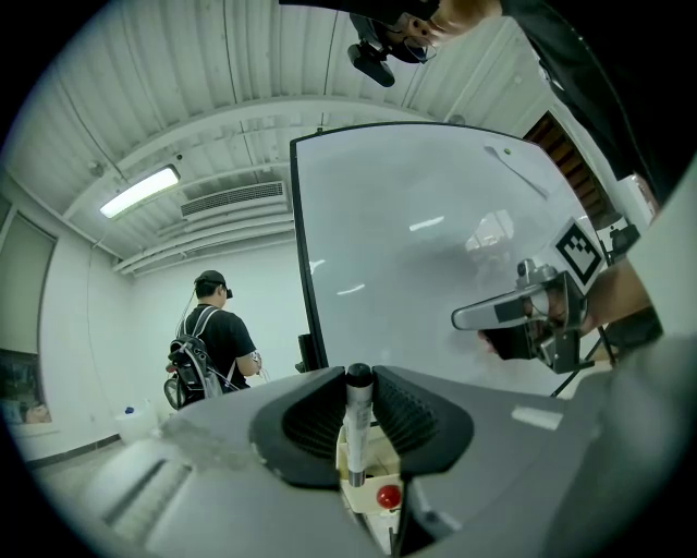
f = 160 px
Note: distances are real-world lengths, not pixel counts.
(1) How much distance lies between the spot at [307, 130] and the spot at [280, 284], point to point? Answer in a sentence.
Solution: The direct distance between the spot at [307, 130] and the spot at [280, 284] works out to 1.87m.
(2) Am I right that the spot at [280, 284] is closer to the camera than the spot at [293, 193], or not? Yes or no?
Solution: No.
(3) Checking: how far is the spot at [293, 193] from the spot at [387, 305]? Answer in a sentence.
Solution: The estimated distance from the spot at [387, 305] to the spot at [293, 193] is 0.33m.
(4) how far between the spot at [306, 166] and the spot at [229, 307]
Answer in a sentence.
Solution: The estimated distance from the spot at [229, 307] to the spot at [306, 166] is 2.38m.
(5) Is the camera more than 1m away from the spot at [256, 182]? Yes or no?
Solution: Yes.
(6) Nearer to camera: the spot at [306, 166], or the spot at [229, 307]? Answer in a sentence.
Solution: Between the spot at [306, 166] and the spot at [229, 307], the one more in the foreground is the spot at [306, 166].
